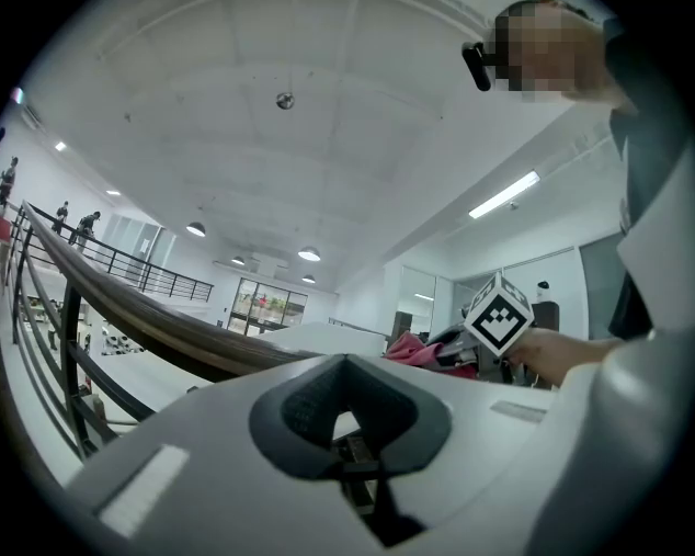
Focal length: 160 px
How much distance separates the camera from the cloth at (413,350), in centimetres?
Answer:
Looks like 24.7 centimetres.
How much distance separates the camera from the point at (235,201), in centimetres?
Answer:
Looks like 332.9 centimetres.
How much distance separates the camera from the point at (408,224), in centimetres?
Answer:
Looks like 165.6 centimetres.
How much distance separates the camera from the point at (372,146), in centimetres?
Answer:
Looks like 196.8 centimetres.
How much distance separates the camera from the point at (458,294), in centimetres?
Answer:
Looks like 273.1 centimetres.
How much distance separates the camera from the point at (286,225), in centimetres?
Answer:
Looks like 407.7 centimetres.
